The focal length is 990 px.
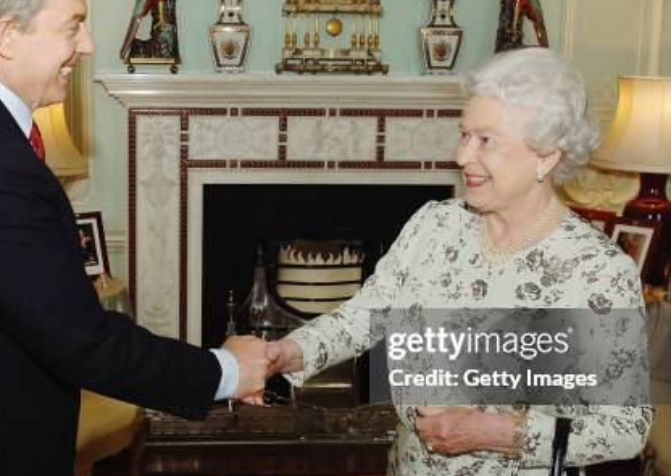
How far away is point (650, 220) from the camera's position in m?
4.39

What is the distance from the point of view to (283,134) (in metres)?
4.71

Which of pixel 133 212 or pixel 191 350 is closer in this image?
pixel 191 350

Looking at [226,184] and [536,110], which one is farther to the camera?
[226,184]

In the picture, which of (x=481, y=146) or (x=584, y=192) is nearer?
(x=481, y=146)

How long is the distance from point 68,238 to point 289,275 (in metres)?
3.45

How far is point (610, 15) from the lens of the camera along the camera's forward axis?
4.90 meters

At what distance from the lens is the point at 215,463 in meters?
4.23

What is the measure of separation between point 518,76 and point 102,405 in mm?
2312

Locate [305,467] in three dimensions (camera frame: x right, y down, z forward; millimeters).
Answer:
(-128, 980, 4231)

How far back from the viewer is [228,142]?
4.70 metres

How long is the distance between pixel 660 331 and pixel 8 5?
2.91 meters

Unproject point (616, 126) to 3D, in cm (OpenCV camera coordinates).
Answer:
(123, -49, 442)

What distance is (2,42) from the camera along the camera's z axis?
1.62 m

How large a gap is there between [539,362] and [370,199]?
316 centimetres

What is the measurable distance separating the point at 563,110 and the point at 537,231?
241mm

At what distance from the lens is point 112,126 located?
4734 mm

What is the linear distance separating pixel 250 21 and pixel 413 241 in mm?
2855

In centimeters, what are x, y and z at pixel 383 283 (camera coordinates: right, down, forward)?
(10, 10, 214)

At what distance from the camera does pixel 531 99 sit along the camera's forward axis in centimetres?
195

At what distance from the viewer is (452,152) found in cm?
486
